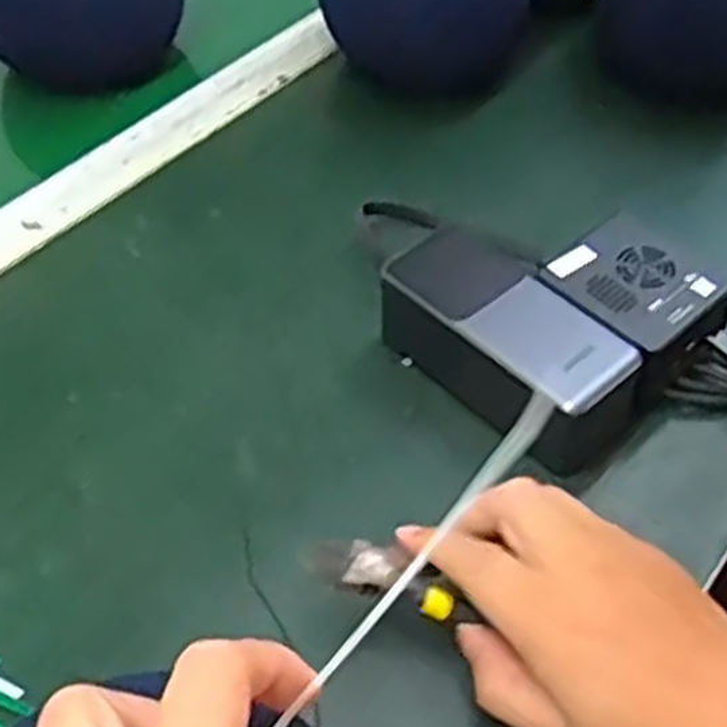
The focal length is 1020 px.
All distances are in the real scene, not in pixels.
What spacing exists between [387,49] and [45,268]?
0.25 meters

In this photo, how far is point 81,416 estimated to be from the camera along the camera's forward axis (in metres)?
0.51

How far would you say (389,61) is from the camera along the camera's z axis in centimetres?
66.7

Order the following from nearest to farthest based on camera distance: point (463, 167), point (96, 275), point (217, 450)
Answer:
point (217, 450), point (96, 275), point (463, 167)

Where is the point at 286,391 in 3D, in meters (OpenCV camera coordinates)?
(-0.037, 0.014, 0.515)

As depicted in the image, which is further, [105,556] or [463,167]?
[463,167]

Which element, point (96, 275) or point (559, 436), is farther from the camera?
point (96, 275)

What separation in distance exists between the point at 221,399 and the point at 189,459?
0.124ft

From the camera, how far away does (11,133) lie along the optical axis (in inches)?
28.93

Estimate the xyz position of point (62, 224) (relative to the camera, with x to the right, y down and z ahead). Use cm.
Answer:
(-16.7, -7.8, 60.4)

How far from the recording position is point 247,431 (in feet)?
1.64

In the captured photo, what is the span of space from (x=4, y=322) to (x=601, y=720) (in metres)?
0.37

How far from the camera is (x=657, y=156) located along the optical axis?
0.63 m

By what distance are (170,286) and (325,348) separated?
0.09 m

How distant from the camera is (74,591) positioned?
0.45 m

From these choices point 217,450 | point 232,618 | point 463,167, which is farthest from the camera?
point 463,167

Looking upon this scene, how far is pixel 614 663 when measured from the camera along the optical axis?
0.35m

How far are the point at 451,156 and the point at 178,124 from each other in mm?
167

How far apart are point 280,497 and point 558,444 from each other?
0.13 meters

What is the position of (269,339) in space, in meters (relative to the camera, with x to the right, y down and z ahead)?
(-0.047, -0.012, 0.538)

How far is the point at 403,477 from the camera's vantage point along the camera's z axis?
0.47 m

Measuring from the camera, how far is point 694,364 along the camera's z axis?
1.644 feet
